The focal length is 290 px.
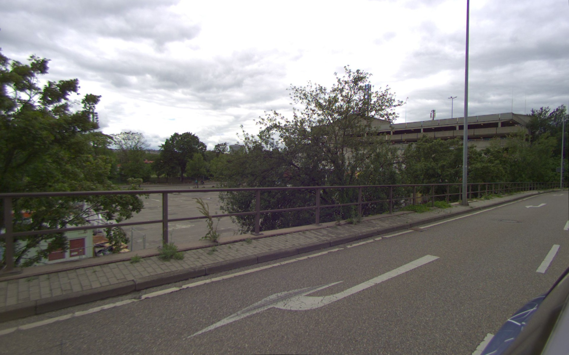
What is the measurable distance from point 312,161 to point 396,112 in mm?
3074

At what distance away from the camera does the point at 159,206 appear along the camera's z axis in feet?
152

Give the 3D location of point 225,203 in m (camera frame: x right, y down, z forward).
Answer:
(-2.11, 1.06, 11.20)

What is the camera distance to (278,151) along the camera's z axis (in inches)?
421

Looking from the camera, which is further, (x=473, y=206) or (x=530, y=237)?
(x=473, y=206)

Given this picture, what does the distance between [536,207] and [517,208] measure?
1420mm

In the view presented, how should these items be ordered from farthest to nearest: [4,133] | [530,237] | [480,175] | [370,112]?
1. [480,175]
2. [370,112]
3. [530,237]
4. [4,133]

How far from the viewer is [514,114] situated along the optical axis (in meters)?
60.4

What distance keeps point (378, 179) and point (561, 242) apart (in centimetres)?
663

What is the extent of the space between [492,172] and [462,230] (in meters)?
19.8

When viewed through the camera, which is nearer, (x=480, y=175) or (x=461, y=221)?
(x=461, y=221)

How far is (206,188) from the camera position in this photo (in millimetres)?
5564

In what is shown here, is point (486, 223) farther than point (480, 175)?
No

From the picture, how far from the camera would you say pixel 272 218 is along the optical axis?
1070 cm

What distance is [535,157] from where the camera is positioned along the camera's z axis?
122 ft

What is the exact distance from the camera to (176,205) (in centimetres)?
4800

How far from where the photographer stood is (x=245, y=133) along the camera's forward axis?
10.5 m

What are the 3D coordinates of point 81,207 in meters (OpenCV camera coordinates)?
(-4.22, 0.68, 6.23)

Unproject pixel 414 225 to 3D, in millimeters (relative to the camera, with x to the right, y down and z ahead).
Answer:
(4200, 1553, 9222)

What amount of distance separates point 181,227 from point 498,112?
67.3m

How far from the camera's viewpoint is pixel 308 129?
10096 millimetres

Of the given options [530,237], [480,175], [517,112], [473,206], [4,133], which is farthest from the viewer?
[517,112]

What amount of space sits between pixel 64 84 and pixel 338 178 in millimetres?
8644
